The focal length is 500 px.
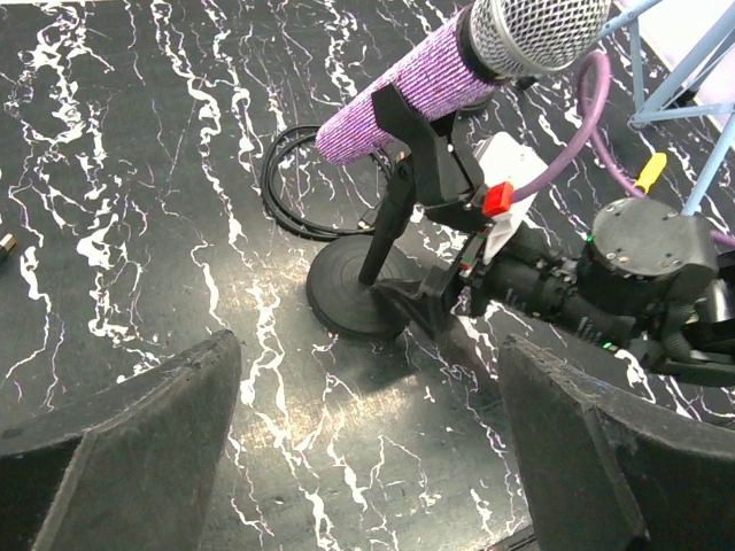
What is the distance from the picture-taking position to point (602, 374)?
49.6 cm

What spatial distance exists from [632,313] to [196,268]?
363 millimetres

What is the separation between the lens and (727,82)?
29.75 inches

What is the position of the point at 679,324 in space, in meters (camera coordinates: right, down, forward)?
(0.205, 0.032, 0.320)

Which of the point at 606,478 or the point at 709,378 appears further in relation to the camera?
the point at 709,378

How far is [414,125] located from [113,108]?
1.308 ft

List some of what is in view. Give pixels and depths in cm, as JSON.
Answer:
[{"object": "yellow-handled screwdriver", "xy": [650, 172], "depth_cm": 63.2}]

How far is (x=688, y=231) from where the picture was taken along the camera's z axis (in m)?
0.283

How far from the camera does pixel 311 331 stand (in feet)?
1.502

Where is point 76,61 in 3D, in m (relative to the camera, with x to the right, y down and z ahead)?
(-0.322, -0.237, 0.551)

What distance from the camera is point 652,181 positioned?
0.628 metres

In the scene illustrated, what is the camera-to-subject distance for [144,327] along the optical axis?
43.0 centimetres

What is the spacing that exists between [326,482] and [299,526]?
38 mm

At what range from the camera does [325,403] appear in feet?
1.410

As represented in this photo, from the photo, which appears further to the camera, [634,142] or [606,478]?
[634,142]

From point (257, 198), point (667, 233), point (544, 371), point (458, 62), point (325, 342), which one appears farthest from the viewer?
point (257, 198)

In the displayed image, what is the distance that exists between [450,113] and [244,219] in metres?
0.282

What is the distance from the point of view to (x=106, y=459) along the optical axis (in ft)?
0.250
